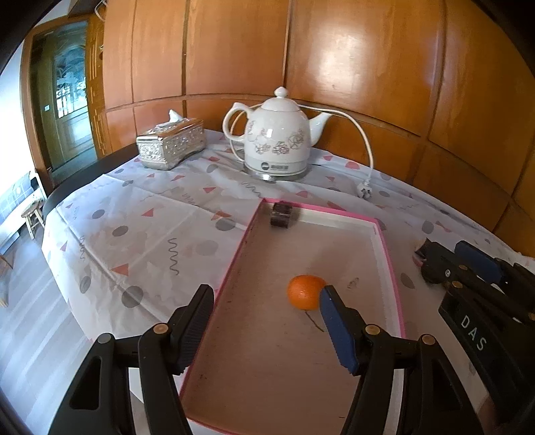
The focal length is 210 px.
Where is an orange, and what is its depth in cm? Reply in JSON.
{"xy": [303, 290], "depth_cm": 18.5}
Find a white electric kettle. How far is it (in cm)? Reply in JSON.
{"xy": [279, 138], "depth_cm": 36.6}
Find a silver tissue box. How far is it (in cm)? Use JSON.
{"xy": [162, 147], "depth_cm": 41.4}
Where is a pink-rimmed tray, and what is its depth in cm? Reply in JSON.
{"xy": [266, 372], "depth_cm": 15.3}
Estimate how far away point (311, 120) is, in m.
0.386
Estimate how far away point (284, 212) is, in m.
0.283
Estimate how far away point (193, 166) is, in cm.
46.7
